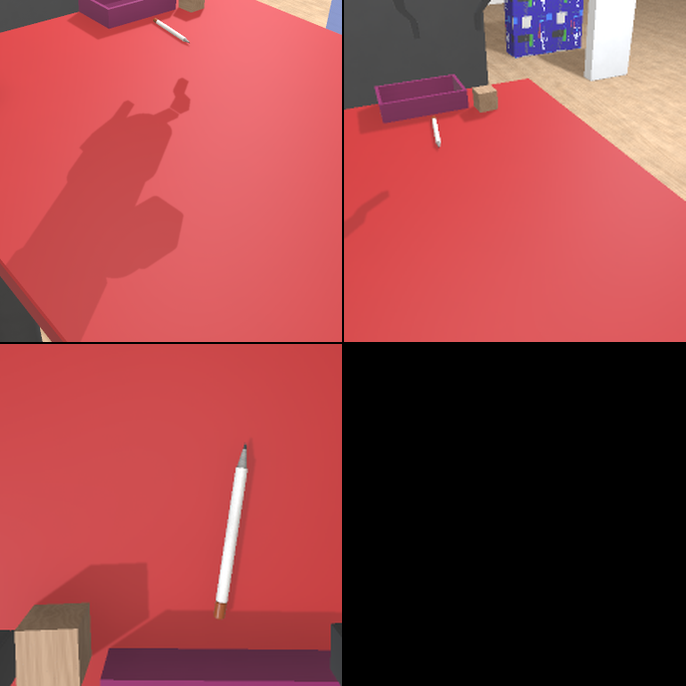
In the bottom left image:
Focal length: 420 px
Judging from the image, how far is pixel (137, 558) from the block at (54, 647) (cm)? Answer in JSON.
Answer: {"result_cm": 6.7}
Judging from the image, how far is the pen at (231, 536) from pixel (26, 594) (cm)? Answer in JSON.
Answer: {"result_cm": 13.4}
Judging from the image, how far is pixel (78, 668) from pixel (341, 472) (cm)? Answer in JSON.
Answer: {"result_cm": 19.3}
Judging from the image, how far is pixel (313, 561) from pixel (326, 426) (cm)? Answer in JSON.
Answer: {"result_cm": 8.7}
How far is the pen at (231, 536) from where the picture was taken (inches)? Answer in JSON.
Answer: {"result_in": 10.3}
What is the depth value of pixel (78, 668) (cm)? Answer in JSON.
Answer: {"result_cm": 25.0}
